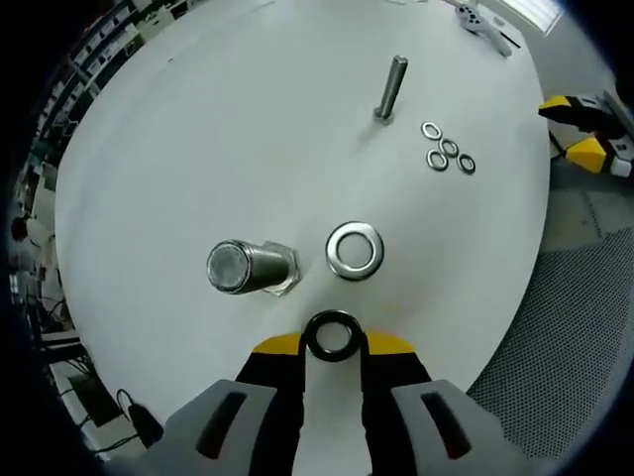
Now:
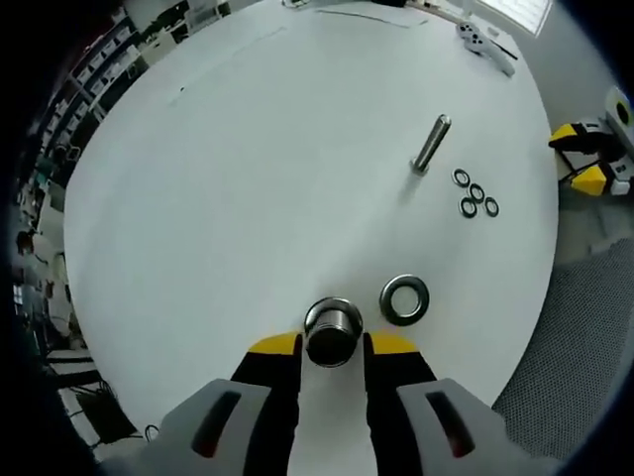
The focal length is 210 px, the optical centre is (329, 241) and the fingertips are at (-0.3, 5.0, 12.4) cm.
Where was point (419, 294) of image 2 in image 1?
[372, 245]
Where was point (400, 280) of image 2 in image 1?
[349, 229]
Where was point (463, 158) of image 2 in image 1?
[437, 114]
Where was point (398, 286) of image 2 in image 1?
[346, 235]
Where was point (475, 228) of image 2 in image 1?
[446, 183]
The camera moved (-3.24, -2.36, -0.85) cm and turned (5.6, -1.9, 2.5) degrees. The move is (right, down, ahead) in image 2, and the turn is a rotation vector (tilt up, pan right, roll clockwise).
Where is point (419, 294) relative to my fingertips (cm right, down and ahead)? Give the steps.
In image 1: (372, 245)
Lens distortion: too large to triangulate
Estimated depth ≈ 13.8 cm
Right of the camera ≈ 6.5 cm
Down from the camera ≈ 3.8 cm
Offset = (right, down, depth) − fingertips = (6.5, 3.8, 13.8) − (-0.3, 5.0, 12.4) = (6.8, -1.2, 1.4) cm
Between the fingers? no
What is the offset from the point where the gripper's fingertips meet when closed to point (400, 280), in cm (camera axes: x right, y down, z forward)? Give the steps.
In image 1: (349, 229)
Lens distortion: too large to triangulate
Estimated depth ≈ 14.2 cm
Right of the camera ≈ 5.1 cm
Down from the camera ≈ 2.8 cm
Offset = (right, down, depth) − fingertips = (5.1, 2.8, 14.2) − (-0.3, 5.0, 12.4) = (5.4, -2.2, 1.8) cm
Between the fingers? no
